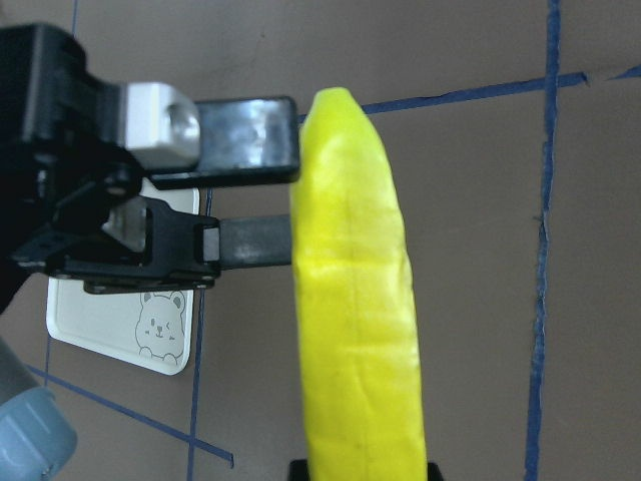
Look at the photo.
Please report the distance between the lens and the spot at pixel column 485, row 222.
39.5cm.
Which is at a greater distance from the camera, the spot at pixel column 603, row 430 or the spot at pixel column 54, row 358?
The spot at pixel column 54, row 358.
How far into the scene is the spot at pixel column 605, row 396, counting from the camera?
33.8cm.
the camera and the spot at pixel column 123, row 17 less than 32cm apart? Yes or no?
No.
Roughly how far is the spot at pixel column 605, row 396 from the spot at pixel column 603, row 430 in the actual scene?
2.5cm.
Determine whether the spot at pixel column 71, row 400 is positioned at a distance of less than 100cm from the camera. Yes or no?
Yes.
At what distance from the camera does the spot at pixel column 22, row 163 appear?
12.0cm.
